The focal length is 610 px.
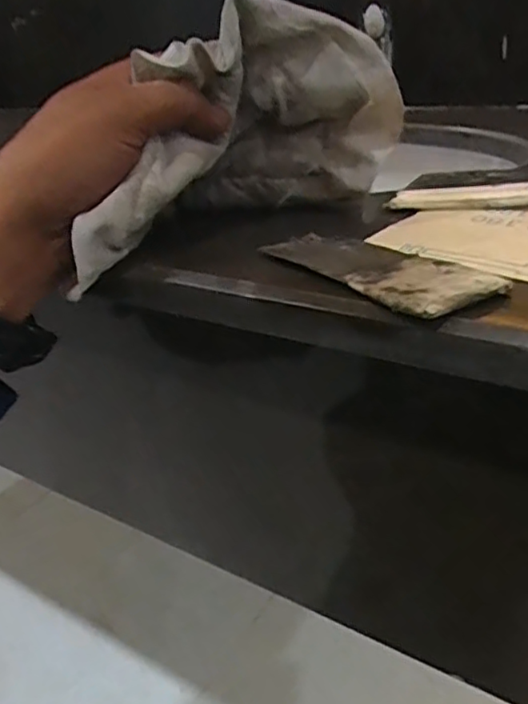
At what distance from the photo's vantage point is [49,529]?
4.230ft

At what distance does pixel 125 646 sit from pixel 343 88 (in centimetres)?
101.2

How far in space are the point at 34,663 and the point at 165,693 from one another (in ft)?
0.79

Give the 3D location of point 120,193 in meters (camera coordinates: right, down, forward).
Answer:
(-0.063, -0.070, 0.265)

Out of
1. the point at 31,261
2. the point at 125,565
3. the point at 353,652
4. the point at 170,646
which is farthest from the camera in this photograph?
the point at 125,565

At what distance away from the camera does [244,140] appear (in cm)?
31.4

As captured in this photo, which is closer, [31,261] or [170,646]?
[31,261]

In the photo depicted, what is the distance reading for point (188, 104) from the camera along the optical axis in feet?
0.92

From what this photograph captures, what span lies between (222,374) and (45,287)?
0.31 metres

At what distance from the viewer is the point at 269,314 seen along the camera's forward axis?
245 mm

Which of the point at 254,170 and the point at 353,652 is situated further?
the point at 353,652

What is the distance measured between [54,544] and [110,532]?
0.12m

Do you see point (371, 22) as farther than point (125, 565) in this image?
No

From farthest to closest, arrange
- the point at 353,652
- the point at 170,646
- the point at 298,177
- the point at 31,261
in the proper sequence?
the point at 170,646 → the point at 353,652 → the point at 298,177 → the point at 31,261

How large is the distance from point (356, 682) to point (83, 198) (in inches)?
34.61

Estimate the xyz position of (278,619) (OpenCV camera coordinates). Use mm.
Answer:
(25, 445, 1021)

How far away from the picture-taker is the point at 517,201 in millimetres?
301

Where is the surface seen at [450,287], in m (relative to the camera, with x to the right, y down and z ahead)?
(0.067, -0.023, 0.217)

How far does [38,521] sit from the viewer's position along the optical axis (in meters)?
1.31

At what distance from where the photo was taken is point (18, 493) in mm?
1334

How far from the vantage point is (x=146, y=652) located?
103.2 cm

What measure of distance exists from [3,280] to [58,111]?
78mm

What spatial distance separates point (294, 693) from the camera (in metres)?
0.93
